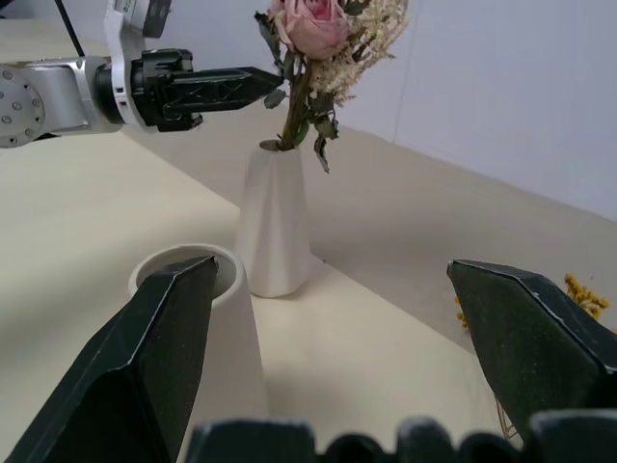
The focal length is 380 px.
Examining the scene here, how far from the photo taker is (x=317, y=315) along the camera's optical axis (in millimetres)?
375

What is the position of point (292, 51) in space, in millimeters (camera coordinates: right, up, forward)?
(-8, 123, 256)

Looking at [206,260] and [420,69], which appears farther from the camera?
[420,69]

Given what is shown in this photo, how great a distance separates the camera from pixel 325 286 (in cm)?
40.9

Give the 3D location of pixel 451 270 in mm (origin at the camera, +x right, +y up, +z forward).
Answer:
(39, -10, 100)

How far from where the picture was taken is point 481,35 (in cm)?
57.9

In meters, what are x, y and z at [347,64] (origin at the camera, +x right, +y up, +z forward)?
(0.030, 0.114, 0.256)

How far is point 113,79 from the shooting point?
0.272 metres

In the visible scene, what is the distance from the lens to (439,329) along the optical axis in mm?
367

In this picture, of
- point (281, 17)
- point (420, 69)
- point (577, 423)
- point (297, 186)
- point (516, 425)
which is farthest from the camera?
point (420, 69)

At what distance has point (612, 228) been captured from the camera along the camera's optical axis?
0.554 metres

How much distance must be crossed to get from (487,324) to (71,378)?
0.081 m

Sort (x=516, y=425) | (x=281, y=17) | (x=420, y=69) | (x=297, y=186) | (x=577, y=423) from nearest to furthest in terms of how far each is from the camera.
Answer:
(x=577, y=423) < (x=516, y=425) < (x=281, y=17) < (x=297, y=186) < (x=420, y=69)

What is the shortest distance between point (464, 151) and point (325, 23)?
1.643 feet

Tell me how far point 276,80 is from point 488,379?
24.8cm

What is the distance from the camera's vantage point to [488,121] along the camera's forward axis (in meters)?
0.616

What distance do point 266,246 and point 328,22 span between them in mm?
186

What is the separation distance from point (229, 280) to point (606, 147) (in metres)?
0.575

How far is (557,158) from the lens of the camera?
56.4 cm

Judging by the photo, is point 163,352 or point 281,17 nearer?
point 163,352

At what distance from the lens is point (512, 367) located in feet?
0.245

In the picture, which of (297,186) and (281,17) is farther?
(297,186)

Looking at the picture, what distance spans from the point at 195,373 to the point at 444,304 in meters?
0.358
